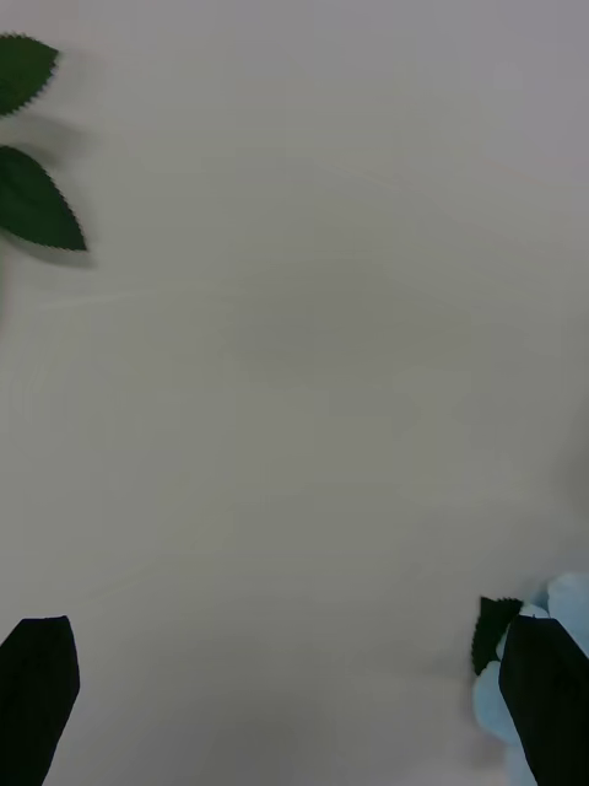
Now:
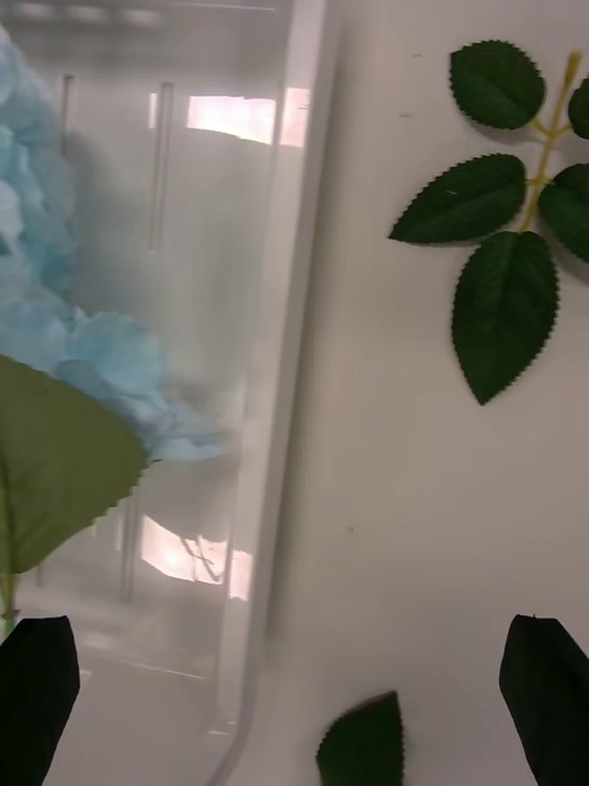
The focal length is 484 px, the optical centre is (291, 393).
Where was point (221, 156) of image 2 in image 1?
out of view
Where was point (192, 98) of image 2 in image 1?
out of view
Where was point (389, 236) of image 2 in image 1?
out of view
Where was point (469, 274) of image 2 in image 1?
out of view
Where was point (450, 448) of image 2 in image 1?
out of view
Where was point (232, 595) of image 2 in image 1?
out of view
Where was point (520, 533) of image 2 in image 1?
[23, 511]
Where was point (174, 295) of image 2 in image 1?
out of view
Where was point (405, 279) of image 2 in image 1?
out of view
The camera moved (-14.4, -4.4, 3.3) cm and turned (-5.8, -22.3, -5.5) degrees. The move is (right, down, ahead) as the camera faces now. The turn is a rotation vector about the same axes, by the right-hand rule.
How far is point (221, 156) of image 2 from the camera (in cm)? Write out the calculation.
Same point in image 1: out of view, so can't triangulate
Depth ≈ 21.7 cm
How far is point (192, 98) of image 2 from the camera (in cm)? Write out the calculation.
Same point in image 1: out of view, so can't triangulate
Depth ≈ 21.5 cm
